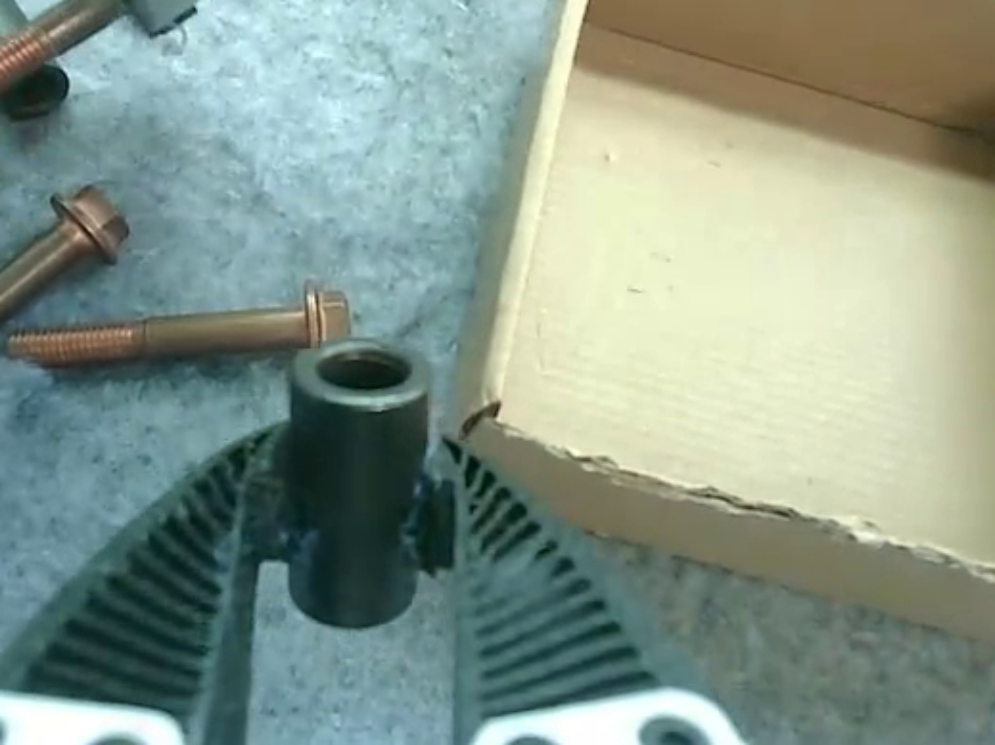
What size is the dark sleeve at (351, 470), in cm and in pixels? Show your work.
Actual span ≈ 3.9 cm
Endpoints: (337, 627), (363, 339)
Span in the image = √((363 − 337)² + (627 − 339)²) = 289 px
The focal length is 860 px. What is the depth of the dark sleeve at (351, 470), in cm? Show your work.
Depth = focal length × actual span ÷ span in the image = 860 × 3.9 ÷ 289 = 11.6 cm
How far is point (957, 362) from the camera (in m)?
0.23
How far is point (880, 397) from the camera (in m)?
0.22
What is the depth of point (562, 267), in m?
0.22
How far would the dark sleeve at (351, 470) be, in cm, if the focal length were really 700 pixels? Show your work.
Depth = focal length × actual span ÷ span in the image = 700 × 3.9 ÷ 289 = 9.4 cm
